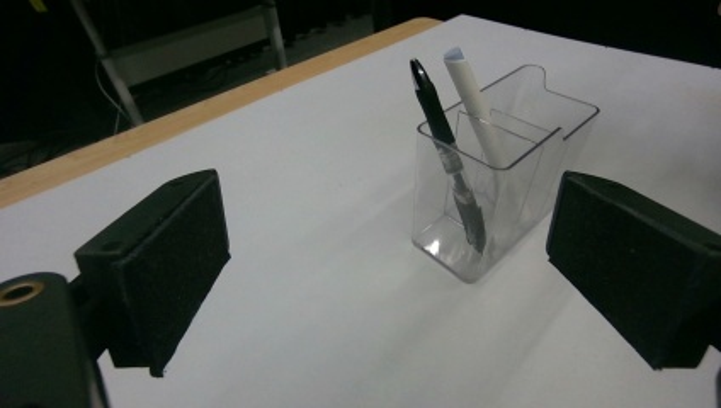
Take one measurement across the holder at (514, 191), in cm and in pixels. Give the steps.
Physical size: about 15.4 cm
Edges: (424, 250), (545, 85)
Size in pixels = sqrt((545 - 424)^2 + (250 - 85)^2) = 205 px
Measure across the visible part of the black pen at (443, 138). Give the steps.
Physical size: about 12.0 cm
Edges: (416, 60), (482, 250)
Size in pixels = sqrt((482 - 416)^2 + (250 - 60)^2) = 201 px
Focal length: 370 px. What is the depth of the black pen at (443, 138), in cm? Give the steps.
Distance = focal length * physical size / size in pixels = 370 * 12.0 / 201 = 22.1 cm
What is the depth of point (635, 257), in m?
0.065
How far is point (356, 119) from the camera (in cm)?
42.9
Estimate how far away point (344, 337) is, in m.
0.236
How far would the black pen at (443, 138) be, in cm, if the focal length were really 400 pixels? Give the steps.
Distance = focal length * physical size / size in pixels = 400 * 12.0 / 201 = 23.9 cm
